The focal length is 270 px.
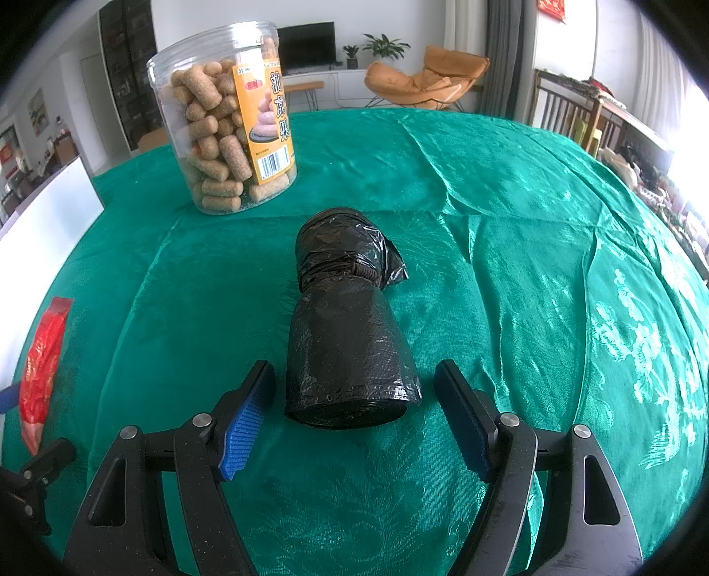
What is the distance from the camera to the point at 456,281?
159 mm

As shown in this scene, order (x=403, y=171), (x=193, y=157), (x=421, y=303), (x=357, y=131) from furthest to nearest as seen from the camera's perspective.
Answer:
(x=357, y=131), (x=403, y=171), (x=193, y=157), (x=421, y=303)

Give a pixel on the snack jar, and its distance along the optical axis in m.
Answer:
[231, 124], 0.164 m

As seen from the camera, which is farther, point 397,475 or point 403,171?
point 403,171

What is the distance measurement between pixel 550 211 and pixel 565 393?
0.188 metres

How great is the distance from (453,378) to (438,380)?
0.015 meters

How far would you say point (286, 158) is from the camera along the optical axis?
21.8 centimetres

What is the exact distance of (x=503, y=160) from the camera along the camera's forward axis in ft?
0.911

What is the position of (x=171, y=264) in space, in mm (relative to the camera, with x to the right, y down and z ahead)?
(-143, -25, 184)

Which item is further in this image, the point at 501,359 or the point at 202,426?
the point at 501,359

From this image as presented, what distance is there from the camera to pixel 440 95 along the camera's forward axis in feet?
4.382

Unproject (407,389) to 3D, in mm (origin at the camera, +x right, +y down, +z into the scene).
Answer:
(19, 31, 86)

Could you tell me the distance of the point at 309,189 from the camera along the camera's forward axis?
233mm

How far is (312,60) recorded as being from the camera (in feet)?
6.362

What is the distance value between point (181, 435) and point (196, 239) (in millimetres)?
182

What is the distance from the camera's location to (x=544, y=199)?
0.729 feet

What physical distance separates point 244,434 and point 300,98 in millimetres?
2878

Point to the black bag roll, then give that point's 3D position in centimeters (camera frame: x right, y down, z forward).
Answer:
(348, 328), at (-0.1, 1.2, 9.8)

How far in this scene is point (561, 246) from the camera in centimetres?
17.8
